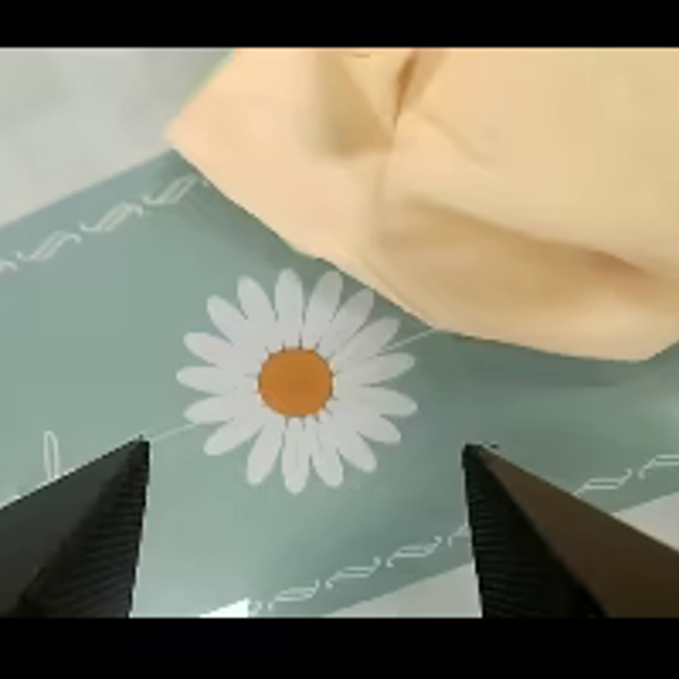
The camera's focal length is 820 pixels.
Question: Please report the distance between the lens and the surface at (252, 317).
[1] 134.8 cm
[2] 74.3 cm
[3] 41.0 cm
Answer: [3] 41.0 cm

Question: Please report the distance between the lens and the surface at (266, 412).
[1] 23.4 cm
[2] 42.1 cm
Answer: [2] 42.1 cm

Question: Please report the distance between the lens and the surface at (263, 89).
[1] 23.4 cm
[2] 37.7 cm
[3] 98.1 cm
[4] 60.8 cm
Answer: [2] 37.7 cm

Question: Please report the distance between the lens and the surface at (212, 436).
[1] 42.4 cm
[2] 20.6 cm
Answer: [1] 42.4 cm

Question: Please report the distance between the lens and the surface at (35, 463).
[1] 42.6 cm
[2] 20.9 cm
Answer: [1] 42.6 cm

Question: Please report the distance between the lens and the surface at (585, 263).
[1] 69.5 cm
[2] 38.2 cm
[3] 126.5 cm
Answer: [2] 38.2 cm

